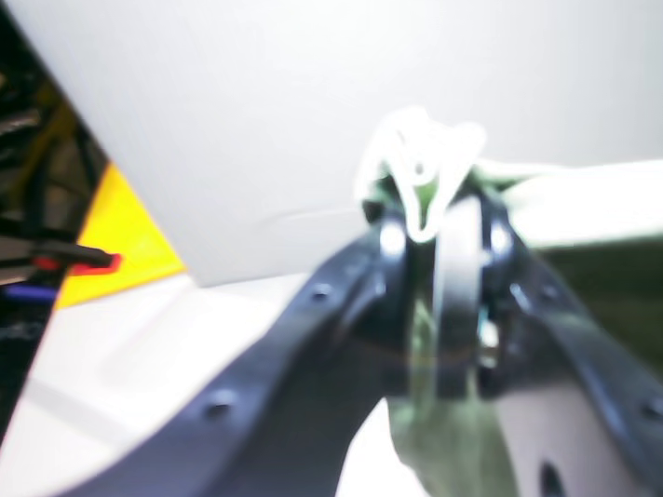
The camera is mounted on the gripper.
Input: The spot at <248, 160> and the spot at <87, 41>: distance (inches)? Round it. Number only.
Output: 6
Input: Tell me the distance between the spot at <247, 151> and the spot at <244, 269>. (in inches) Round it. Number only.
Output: 7
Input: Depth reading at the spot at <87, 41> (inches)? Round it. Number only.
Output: 17
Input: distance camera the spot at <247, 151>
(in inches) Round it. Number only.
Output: 19
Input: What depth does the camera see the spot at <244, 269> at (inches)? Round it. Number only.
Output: 24
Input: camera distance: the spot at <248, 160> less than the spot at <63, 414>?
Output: yes
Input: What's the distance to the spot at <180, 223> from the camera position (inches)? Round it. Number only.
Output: 22
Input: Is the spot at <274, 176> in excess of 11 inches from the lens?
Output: yes
